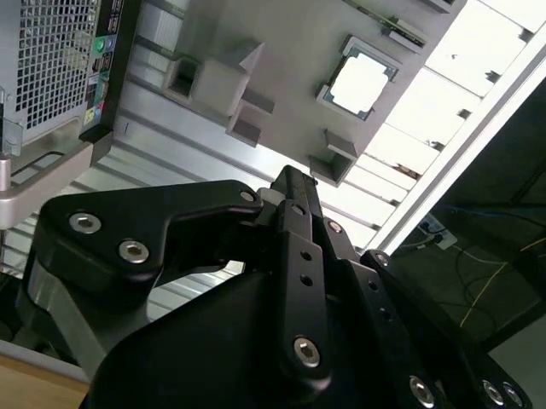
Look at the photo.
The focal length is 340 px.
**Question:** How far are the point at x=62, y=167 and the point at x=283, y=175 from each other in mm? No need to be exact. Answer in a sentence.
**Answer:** I get 229 mm.

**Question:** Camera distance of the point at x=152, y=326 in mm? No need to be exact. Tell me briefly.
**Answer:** Somewhere near 63 mm.

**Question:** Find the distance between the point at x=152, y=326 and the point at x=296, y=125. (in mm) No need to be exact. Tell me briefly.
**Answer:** Approximately 313 mm.

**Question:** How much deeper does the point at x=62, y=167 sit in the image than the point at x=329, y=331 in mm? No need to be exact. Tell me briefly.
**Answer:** by 219 mm

